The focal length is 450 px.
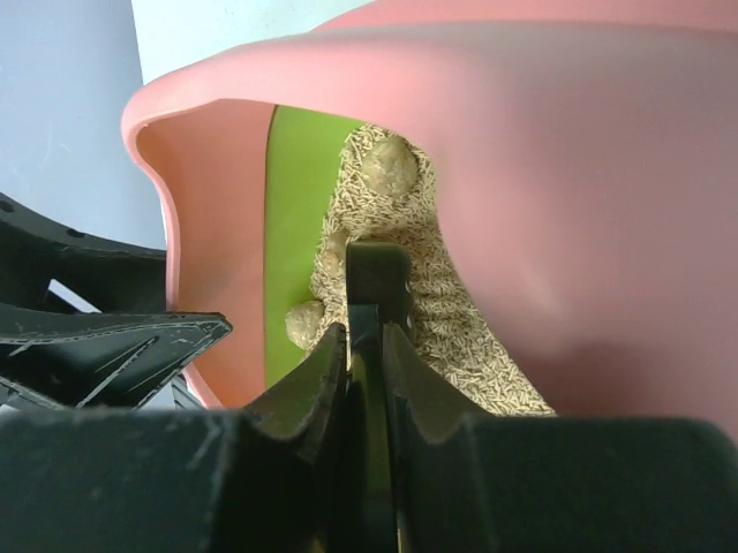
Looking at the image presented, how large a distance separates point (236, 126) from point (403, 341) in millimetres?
162

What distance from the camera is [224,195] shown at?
244 millimetres

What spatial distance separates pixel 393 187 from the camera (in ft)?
0.873

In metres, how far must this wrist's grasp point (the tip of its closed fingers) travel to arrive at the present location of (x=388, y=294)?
0.034

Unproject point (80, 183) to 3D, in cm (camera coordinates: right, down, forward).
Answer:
(-41.3, -13.6, 63.1)

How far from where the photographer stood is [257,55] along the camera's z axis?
13.9 centimetres

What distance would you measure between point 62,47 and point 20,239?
525 millimetres

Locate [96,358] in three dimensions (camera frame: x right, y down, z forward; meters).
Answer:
(-0.131, 0.038, 0.212)

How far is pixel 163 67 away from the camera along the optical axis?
547 millimetres

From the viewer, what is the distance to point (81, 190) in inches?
24.91

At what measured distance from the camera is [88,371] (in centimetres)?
21.6

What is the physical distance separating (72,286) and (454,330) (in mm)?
216

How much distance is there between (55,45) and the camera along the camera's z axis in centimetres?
59.2

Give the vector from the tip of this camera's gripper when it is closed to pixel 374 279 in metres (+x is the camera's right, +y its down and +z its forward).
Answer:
(0.003, -0.018, 0.031)

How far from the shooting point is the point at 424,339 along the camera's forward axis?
0.864 feet

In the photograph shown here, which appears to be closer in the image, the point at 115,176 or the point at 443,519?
the point at 443,519

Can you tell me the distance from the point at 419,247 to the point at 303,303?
0.094 m

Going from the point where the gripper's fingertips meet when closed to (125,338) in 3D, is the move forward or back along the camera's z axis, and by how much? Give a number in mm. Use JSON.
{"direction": "forward", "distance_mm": 61}

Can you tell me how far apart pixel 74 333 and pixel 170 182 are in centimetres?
8.0

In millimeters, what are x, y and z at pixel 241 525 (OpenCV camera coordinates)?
(-12, 23, 41)

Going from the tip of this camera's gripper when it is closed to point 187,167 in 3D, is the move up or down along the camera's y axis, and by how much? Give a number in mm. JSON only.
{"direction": "up", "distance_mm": 72}

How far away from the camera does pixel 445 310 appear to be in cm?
25.3

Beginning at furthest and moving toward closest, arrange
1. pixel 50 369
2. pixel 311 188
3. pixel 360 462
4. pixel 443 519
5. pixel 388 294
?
pixel 311 188 > pixel 50 369 > pixel 388 294 > pixel 360 462 > pixel 443 519

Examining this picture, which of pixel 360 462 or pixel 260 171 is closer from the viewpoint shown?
pixel 360 462

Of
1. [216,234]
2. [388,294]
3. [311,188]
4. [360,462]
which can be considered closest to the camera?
[360,462]

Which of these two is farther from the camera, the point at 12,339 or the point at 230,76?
the point at 12,339

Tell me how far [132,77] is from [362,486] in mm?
752
